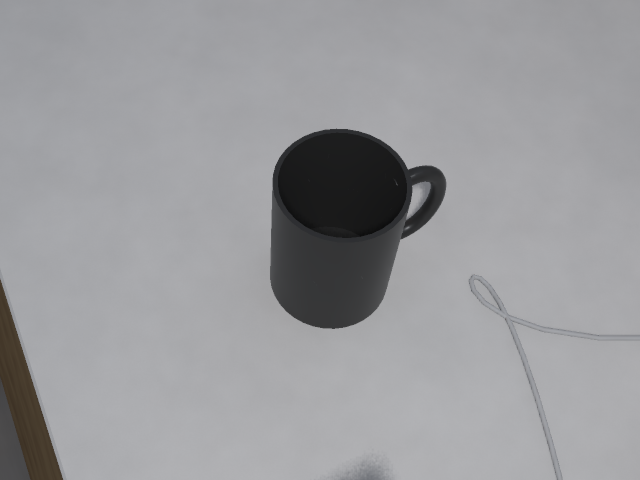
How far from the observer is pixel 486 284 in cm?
55.0

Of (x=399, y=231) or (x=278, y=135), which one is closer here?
(x=399, y=231)

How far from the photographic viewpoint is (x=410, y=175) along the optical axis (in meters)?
0.484

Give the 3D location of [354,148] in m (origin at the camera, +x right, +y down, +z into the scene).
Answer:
(0.021, -0.055, 0.491)

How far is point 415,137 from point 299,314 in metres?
0.178

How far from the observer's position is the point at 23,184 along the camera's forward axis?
0.573 m

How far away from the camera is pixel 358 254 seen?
453 millimetres

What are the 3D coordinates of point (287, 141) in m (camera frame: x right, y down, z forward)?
(-0.024, -0.073, 0.608)

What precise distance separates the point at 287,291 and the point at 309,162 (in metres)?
0.081

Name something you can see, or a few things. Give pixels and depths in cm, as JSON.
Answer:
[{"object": "mug", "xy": [341, 204], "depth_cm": 54.2}]

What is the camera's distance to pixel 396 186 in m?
0.486

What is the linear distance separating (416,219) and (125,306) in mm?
196

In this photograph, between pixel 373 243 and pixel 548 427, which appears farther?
pixel 548 427

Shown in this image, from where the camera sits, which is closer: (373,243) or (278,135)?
(373,243)

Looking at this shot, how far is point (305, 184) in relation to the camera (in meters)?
0.515

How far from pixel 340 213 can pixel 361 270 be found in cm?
8.9

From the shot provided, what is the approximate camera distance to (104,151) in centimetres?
59.3

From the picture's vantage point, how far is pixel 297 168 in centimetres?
49.4
